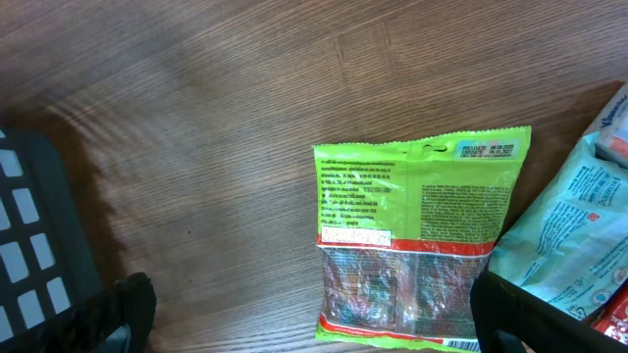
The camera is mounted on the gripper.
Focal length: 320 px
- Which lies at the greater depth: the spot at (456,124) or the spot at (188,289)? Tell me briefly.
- I think the spot at (188,289).
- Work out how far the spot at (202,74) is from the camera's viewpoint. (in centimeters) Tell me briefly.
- It's 25.6cm away.
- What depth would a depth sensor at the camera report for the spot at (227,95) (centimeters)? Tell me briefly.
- Somewhere near 25.6cm.
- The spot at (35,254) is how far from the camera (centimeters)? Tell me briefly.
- 22.7cm or so.
